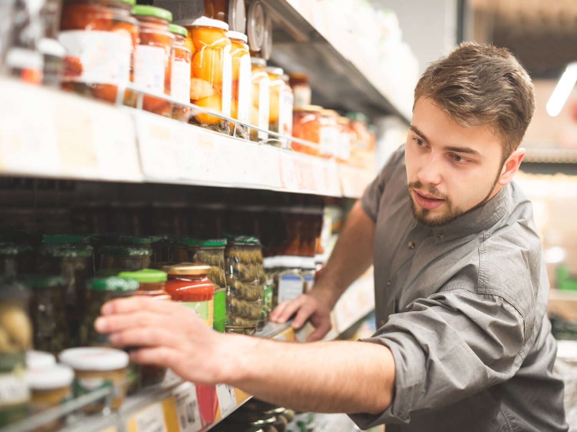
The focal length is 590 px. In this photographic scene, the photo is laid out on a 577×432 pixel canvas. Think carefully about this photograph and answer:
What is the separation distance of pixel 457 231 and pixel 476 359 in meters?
0.41

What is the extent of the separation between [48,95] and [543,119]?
699cm

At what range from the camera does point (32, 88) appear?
2.07ft

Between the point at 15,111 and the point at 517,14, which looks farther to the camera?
the point at 517,14

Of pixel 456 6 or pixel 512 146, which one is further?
pixel 456 6

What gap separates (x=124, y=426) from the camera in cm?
79

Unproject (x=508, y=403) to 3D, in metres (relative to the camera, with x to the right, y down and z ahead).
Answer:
(0.59, 0.50, 1.58)

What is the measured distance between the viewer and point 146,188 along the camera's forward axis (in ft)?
7.07

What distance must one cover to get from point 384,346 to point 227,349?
1.12 ft

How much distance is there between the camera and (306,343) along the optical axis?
1.05 meters

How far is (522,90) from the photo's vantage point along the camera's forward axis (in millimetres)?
1430

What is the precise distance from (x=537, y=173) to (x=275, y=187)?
19.9 ft

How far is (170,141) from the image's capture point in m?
0.90

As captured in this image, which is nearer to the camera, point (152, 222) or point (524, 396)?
point (524, 396)

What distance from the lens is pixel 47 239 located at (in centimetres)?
103

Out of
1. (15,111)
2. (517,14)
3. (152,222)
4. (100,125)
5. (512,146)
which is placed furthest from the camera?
(517,14)

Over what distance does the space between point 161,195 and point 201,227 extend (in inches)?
13.3

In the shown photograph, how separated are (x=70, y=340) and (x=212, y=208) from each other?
112 cm

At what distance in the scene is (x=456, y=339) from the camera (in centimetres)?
117

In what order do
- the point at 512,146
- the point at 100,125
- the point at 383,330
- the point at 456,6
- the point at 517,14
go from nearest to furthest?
the point at 100,125 < the point at 383,330 < the point at 512,146 < the point at 456,6 < the point at 517,14

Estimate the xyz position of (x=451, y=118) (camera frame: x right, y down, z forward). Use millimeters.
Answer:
(375, -225, 1361)

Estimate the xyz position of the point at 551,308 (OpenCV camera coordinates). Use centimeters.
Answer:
(260, 91, 585)

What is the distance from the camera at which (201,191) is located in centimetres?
233
